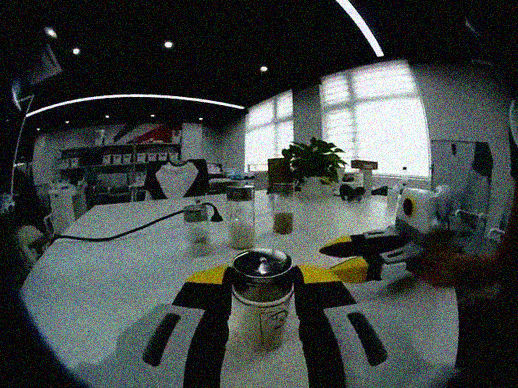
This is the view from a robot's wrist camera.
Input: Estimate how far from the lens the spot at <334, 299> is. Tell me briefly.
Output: 6.2cm or so.
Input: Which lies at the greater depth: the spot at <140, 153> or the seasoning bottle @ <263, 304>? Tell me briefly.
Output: The spot at <140, 153> is farther.
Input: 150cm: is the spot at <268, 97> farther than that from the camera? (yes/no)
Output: yes
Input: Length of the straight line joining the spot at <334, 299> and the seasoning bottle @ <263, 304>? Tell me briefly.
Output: They're about 5.2cm apart.
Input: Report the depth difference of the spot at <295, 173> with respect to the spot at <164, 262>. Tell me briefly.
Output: 75.3cm.
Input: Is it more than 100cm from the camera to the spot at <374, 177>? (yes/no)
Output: yes
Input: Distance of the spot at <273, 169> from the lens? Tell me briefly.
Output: Around 118.3cm.
